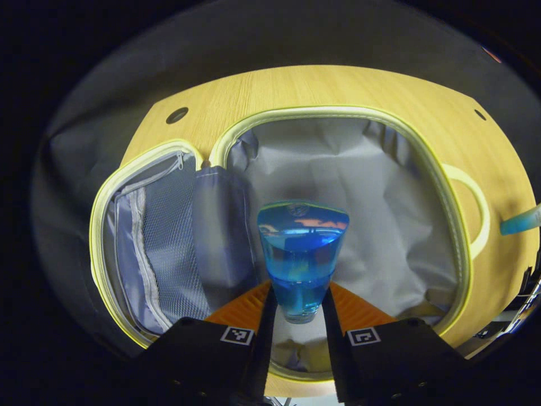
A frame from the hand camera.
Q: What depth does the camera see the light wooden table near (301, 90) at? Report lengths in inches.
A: Around 10.6 in.
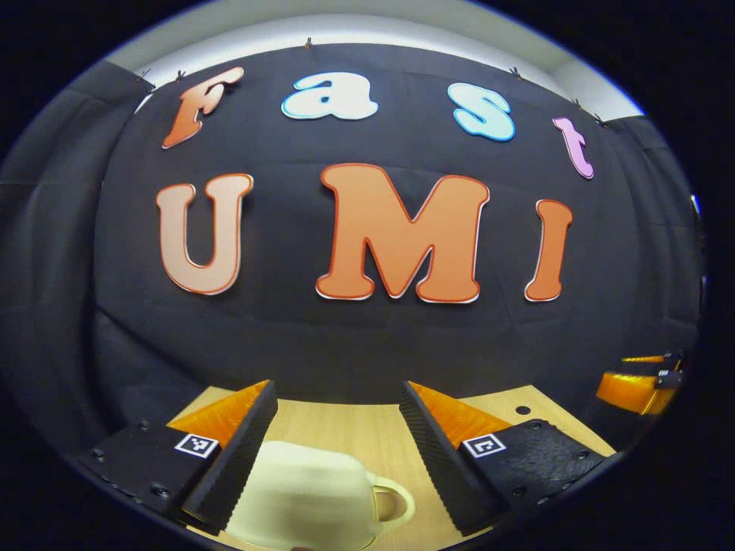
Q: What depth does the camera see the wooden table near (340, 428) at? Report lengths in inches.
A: Around 19.0 in.
